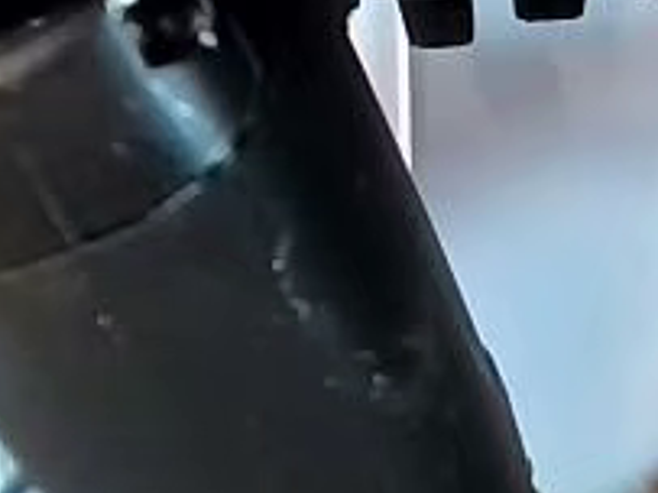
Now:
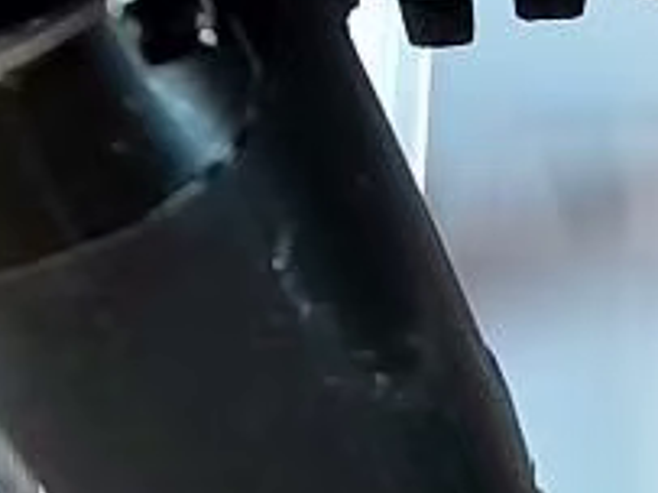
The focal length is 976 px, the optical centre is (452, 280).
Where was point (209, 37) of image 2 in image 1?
on the gripper
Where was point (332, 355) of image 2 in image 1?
on the gripper
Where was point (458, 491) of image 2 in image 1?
on the gripper
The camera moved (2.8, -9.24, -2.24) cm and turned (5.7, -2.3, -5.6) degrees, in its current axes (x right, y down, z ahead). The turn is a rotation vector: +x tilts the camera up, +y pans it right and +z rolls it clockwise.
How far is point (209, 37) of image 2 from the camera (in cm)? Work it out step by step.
Same point in image 1: it moves with the camera, so can't triangulate
Estimated depth: about 6.0 cm
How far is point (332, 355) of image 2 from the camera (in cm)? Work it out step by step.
Same point in image 1: it moves with the camera, so can't triangulate
Estimated depth: about 7.0 cm
